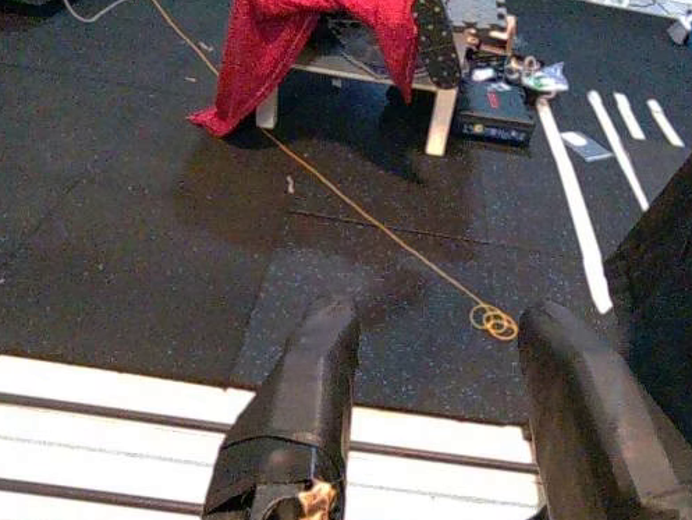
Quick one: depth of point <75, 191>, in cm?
118.9 centimeters from the camera.
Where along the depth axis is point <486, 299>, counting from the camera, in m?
1.056 meters or so.
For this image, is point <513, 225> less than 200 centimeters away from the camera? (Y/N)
Y.
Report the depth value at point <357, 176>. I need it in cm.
It's 133.1 centimeters away.
